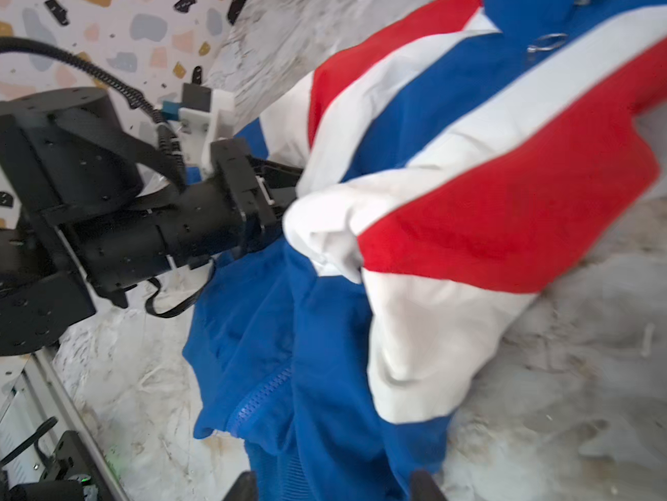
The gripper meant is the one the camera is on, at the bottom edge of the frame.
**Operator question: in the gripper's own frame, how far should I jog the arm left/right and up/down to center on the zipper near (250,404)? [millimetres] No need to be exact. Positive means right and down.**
-52, 75

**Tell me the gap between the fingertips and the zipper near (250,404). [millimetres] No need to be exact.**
142

